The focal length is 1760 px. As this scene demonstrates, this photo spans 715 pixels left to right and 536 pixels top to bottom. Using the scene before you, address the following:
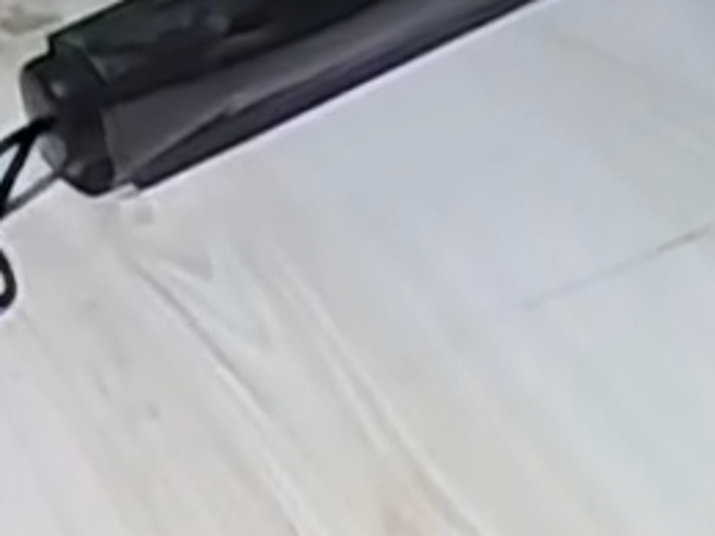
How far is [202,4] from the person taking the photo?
563mm

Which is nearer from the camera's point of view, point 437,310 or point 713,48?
point 437,310

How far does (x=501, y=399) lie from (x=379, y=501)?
0.048m

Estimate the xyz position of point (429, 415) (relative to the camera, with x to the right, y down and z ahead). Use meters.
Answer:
(0.019, 0.040, 0.474)

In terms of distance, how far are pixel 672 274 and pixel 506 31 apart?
0.131 m

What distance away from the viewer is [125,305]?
516 mm

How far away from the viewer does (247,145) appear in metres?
0.574

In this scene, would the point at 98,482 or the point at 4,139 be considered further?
the point at 4,139

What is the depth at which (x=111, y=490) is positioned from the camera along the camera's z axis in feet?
1.522

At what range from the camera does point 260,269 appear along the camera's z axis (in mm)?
522

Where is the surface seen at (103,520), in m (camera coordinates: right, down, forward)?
(-0.066, 0.066, 0.456)

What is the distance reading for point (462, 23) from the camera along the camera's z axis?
61.5cm

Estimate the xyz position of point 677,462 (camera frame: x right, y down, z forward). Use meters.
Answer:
(0.083, 0.050, 0.457)

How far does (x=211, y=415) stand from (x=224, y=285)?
0.053m

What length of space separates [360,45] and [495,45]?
0.161ft

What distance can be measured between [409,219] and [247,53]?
85 millimetres

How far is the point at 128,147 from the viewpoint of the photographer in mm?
559

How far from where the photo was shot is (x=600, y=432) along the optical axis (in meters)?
0.469

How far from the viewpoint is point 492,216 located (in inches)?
21.07
